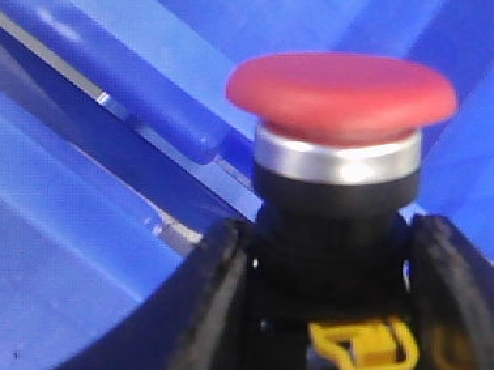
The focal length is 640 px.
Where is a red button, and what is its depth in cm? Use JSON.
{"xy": [339, 98], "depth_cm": 9.7}
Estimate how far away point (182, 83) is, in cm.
18.0
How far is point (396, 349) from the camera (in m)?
0.105
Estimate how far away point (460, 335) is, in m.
0.085
